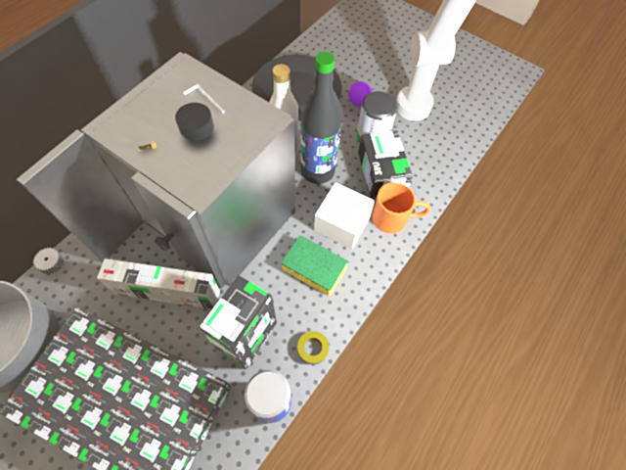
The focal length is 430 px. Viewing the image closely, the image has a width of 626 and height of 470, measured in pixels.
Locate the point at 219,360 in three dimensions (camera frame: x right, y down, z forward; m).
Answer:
(-0.165, 0.222, 0.765)

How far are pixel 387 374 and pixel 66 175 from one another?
1117 millimetres

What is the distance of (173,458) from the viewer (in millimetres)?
642

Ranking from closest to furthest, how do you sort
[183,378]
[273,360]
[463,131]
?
1. [183,378]
2. [273,360]
3. [463,131]

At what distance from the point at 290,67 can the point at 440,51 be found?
38.4 cm

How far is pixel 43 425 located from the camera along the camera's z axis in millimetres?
657

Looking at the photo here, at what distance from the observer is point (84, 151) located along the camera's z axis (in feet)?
2.149

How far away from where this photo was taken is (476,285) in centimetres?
155.8

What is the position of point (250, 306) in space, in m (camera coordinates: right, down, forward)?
(-0.093, 0.107, 0.646)

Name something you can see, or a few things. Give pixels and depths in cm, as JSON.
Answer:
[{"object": "box", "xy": [383, 161], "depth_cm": 89.2}, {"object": "mug", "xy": [396, 203], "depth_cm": 90.8}]

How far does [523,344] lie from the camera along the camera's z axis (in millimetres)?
1466

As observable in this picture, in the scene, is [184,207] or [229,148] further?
[229,148]

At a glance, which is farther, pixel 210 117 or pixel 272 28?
pixel 272 28

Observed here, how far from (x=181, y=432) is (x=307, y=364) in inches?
9.04

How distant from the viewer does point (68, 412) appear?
0.666m

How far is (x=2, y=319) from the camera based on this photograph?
78.3cm

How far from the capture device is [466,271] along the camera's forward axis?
5.185ft

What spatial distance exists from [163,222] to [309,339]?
321mm
